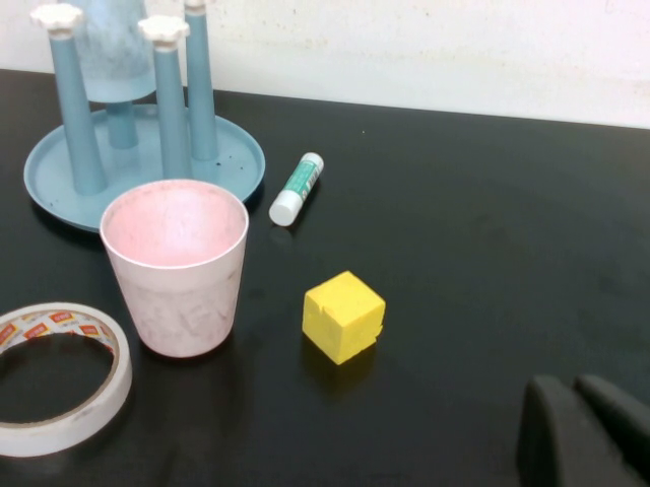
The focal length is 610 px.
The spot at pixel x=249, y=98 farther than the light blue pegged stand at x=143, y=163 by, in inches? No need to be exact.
4 inches
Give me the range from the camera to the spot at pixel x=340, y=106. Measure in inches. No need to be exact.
24 inches
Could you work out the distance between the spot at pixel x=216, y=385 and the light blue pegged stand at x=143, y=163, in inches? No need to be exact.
9 inches
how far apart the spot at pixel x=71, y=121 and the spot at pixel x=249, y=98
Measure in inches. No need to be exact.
8 inches
